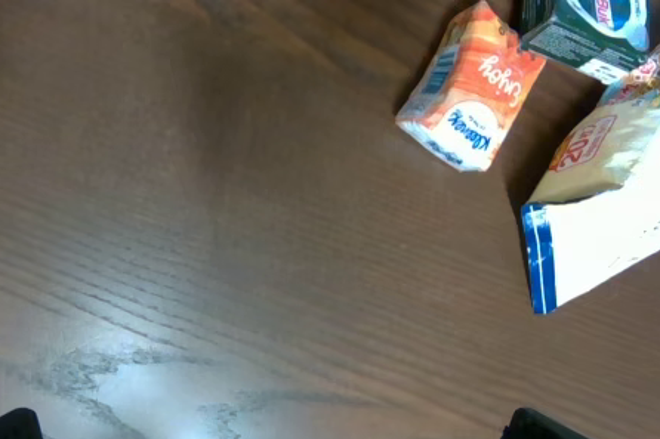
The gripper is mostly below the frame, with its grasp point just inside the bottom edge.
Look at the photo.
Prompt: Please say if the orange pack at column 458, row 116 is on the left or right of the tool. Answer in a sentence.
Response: To center on the orange pack at column 458, row 116, the arm must translate right.

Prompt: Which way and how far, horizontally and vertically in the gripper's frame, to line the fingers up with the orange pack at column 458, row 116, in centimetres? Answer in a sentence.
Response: The alignment correction needed for the orange pack at column 458, row 116 in the gripper frame is 9.8 centimetres to the right and 3.4 centimetres up.

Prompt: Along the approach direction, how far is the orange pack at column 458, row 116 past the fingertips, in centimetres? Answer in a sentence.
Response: The approach-axis offset between the TCP and the orange pack at column 458, row 116 is 18.6 centimetres.

